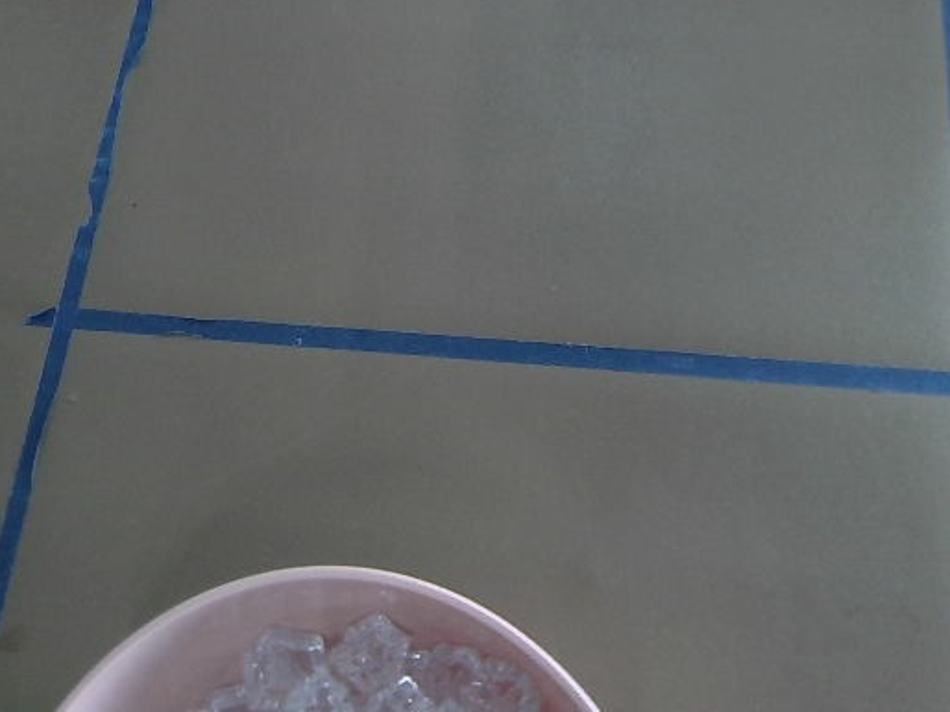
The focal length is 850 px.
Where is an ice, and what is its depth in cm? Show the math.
Location: (366, 657)
Endpoints: (345, 632), (399, 677)
Apparent size = √((399 - 345)² + (677 - 632)²) = 70 px
Physical size ≈ 2.5 cm
Distance from the camera = focal length · physical size / apparent size = 850 · 2.5 / 70 = 30.4 cm
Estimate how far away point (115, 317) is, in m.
0.40
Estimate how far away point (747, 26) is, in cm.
41.3
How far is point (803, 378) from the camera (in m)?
0.36
